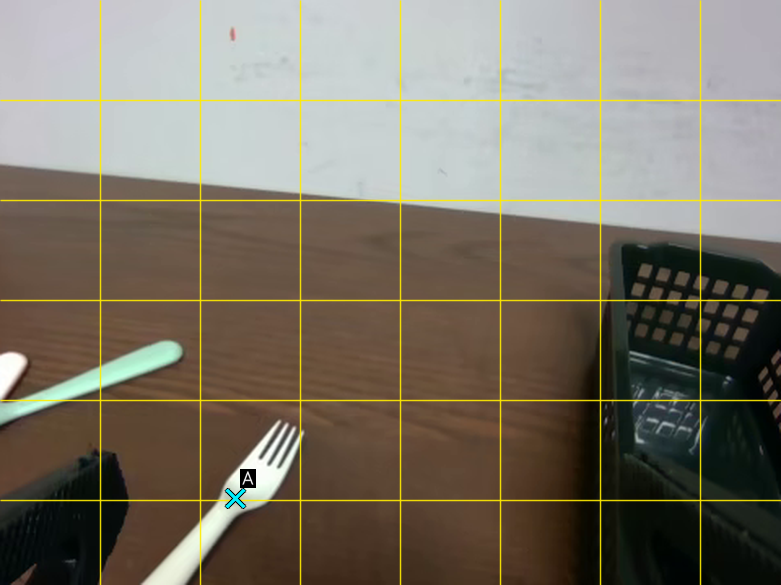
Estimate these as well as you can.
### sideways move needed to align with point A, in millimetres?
Roughly 65 mm left for point A.

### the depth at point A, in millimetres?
Roughly 271 mm from the viewpoint.

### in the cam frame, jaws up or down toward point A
The gripper should go down.

